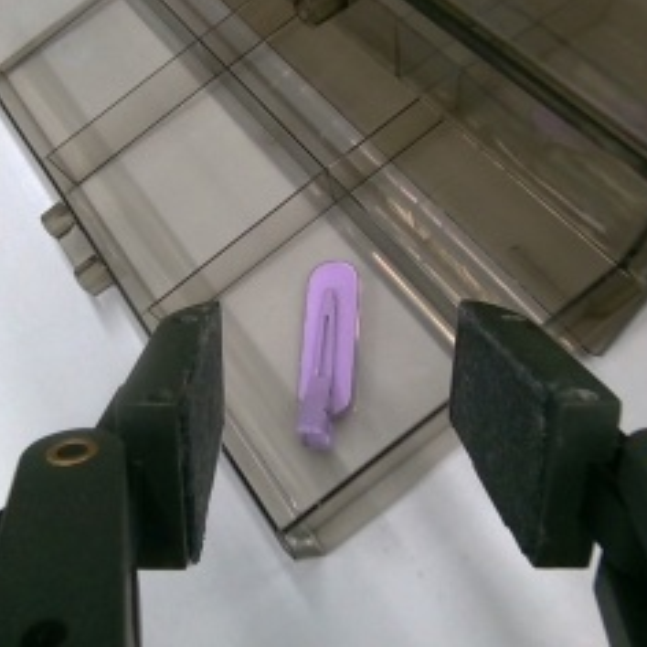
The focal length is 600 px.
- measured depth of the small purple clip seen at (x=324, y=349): 16.4 cm
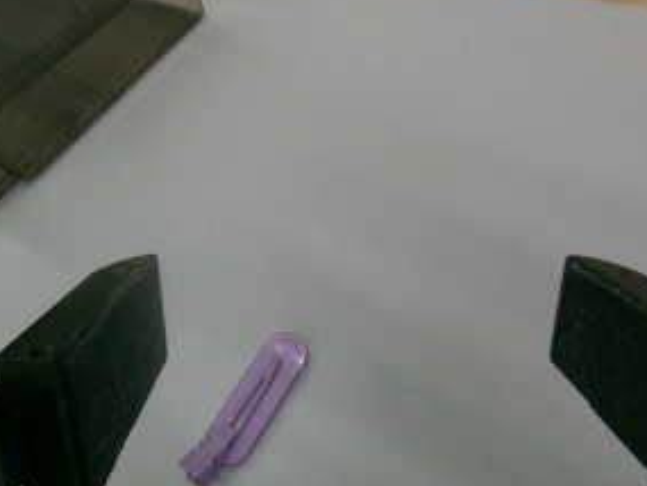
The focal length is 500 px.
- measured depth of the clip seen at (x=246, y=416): 15.2 cm
